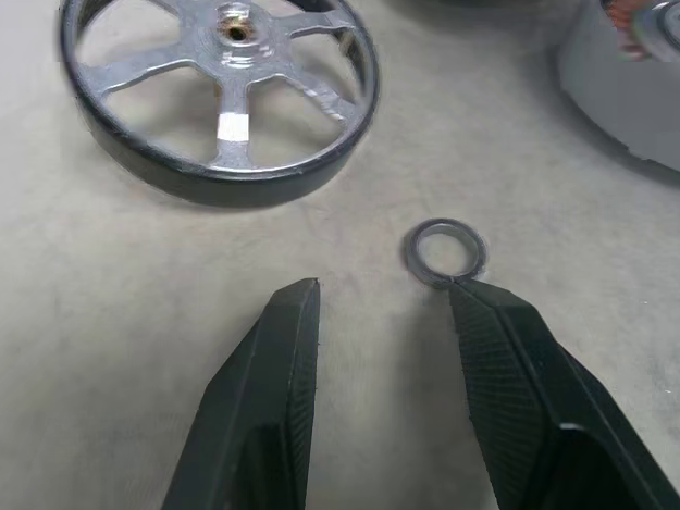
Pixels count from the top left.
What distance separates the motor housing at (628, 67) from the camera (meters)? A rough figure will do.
The depth is 0.12 meters.
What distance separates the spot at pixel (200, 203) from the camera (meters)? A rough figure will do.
The depth is 0.11 meters.
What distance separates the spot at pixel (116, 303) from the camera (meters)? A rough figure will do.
The depth is 0.11 meters.
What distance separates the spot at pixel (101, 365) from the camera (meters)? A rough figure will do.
The depth is 0.09 meters.
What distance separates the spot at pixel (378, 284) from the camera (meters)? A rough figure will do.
The depth is 0.10 meters.
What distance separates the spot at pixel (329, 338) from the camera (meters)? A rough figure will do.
The depth is 0.10 meters.
